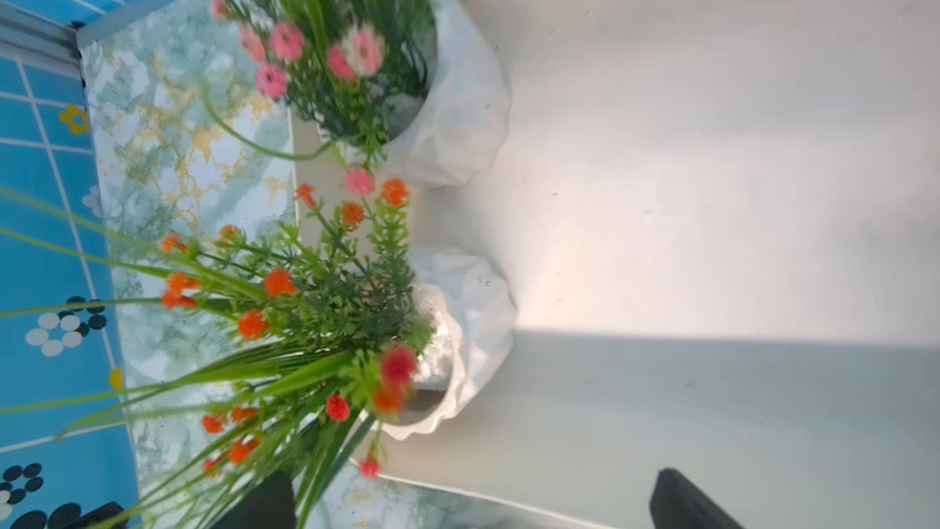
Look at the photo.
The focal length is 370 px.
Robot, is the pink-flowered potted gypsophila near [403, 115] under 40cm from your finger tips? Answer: yes
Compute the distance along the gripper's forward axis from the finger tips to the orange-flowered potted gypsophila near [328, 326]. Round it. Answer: 6cm
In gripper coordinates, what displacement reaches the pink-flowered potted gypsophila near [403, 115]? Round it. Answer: left 3cm, then up 7cm, then forward 13cm
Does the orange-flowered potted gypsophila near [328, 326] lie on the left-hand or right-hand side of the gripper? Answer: left
